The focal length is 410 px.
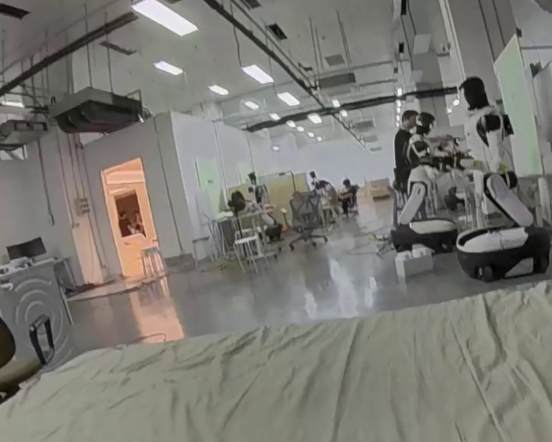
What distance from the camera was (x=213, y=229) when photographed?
7922 millimetres

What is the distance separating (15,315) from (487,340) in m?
2.804

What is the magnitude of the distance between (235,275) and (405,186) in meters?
2.645

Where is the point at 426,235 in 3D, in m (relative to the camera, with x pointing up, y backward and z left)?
(-0.128, -3.953, -1.533)

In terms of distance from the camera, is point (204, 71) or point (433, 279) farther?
point (204, 71)

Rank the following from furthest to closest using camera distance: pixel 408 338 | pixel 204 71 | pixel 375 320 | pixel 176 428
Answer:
pixel 204 71
pixel 375 320
pixel 408 338
pixel 176 428

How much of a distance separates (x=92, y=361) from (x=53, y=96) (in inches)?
307.92

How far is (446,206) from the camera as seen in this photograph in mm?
4423

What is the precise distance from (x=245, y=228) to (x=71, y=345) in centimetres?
459.8

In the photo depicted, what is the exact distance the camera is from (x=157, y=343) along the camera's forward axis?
53.03 inches

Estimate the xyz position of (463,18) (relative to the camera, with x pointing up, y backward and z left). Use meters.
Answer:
(3.317, -5.478, -2.764)

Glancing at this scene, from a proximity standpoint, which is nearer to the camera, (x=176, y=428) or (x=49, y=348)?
(x=176, y=428)

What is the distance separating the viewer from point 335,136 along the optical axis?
8014 mm

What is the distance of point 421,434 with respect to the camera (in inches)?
20.71

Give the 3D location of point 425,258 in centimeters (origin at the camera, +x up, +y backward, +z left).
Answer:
(-31.8, -343.9, -132.8)

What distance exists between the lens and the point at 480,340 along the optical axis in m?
0.794

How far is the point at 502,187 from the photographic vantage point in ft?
8.991

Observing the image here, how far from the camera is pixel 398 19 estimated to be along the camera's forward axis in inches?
287.93

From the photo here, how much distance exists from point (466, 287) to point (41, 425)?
2790 millimetres

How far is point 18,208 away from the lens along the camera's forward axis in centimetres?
723.7

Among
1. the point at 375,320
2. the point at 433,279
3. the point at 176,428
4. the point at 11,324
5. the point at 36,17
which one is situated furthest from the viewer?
the point at 36,17

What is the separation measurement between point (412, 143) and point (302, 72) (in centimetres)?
487.4

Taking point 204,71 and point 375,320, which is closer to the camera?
point 375,320
